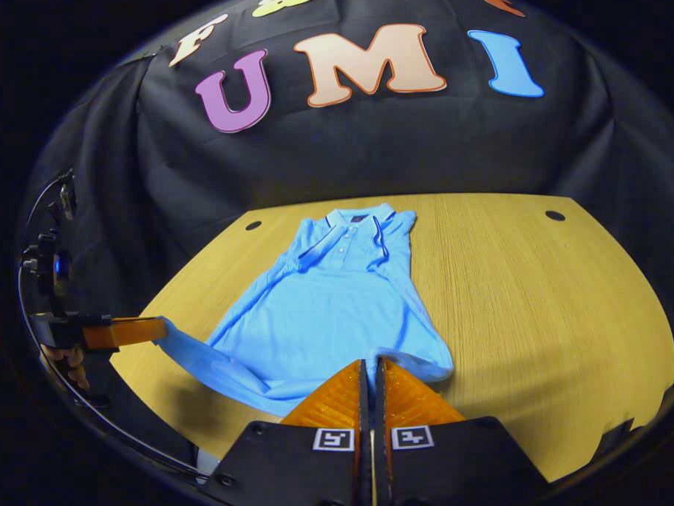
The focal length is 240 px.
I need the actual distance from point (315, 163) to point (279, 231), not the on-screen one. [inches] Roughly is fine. 10 in.
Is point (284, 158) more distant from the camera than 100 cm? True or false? False.
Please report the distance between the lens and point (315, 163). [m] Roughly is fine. 0.64 m.
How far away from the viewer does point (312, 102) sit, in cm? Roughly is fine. 51 cm.
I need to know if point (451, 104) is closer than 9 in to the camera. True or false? False.
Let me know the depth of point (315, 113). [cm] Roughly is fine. 53 cm.
